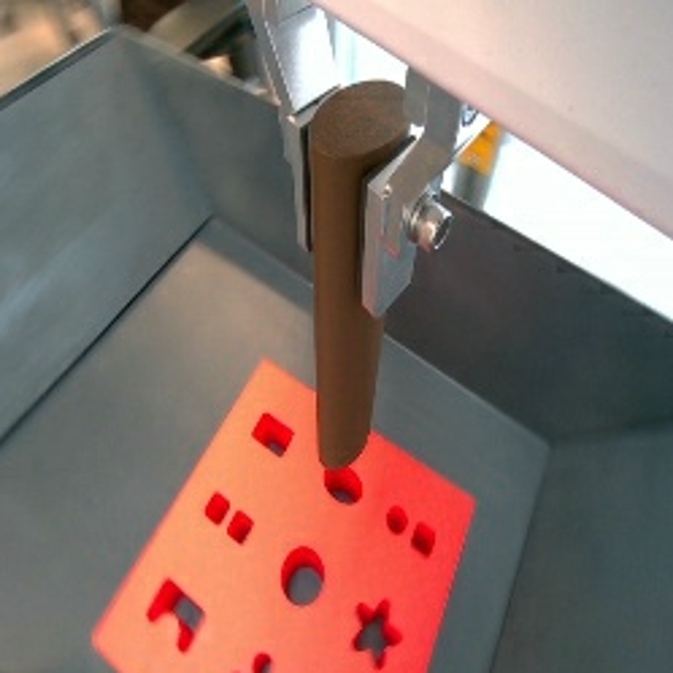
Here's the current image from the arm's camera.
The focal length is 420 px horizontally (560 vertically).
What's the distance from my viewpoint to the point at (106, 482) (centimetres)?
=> 42.4cm.
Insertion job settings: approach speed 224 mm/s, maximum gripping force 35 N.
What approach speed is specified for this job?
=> 224 mm/s
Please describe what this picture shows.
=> A metal gripper holds a brown cylindrical peg above a red board with variously shaped holes, which lies in a grey bin.
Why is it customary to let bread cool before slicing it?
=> Cooling allows the crumb to set, so the bread slices cleanly without becoming gummy.
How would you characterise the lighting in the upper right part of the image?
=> It is very bright, with an overexposed white area.
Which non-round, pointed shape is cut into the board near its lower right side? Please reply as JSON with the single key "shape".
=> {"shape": "star"}
